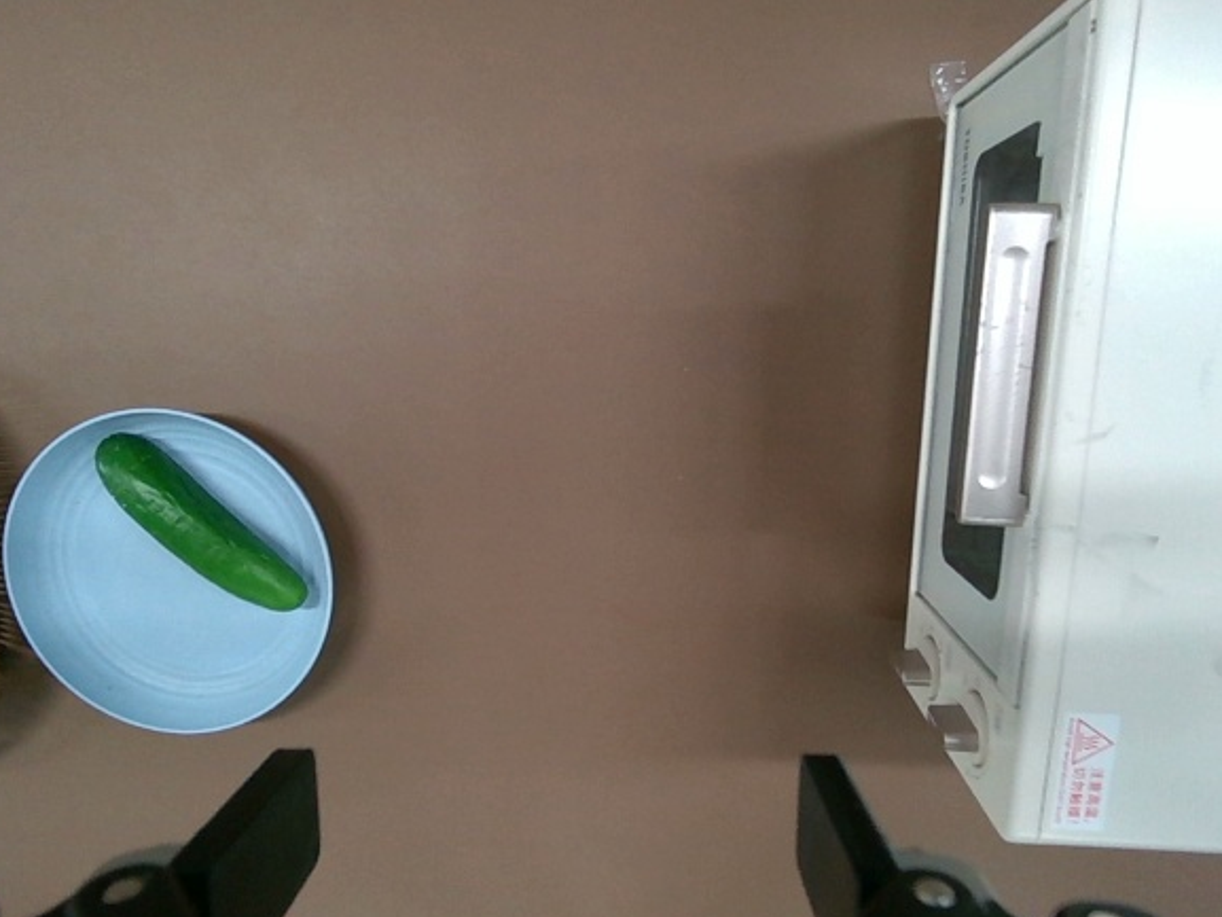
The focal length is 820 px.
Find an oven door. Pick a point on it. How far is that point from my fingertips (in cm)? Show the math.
Where the fingertips would meet: pixel (574, 754), depth ≈ 15.5 cm
Oven door: pixel (990, 401), depth ≈ 33.8 cm
Forward = object depth - fingertip depth = 33.8 - 15.5 = 18.3 cm
Right of the fingertips ≈ 16.1 cm
Down from the fingertips ≈ -8.3 cm
Distance = √(forward² + right² + down²) = √(18.3² + 16.1² + (-8.3)²) = 25.7 cm
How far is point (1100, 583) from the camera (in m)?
0.332
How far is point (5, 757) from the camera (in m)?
0.588
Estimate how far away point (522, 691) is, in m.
0.565
